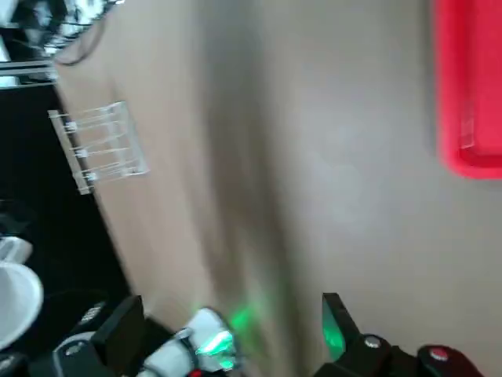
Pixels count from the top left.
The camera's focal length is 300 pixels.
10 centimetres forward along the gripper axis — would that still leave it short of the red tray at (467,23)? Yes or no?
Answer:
yes
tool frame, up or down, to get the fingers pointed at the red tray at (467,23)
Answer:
up
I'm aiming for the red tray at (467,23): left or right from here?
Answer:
right
